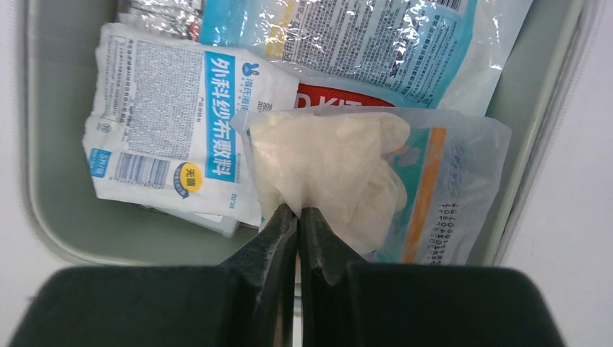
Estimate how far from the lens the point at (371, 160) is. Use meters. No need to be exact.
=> The point at (371, 160) has a depth from the camera of 0.15 m.
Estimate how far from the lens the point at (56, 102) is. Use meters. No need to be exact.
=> The point at (56, 102) has a depth from the camera of 0.16 m.
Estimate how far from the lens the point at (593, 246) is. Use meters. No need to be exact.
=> The point at (593, 246) has a depth from the camera of 0.26 m.
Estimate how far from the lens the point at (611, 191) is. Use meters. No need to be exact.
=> The point at (611, 191) has a depth from the camera of 0.25 m.
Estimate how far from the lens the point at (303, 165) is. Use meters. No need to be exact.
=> The point at (303, 165) has a depth from the camera of 0.14 m.
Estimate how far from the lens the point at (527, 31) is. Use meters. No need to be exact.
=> The point at (527, 31) has a depth from the camera of 0.17 m.
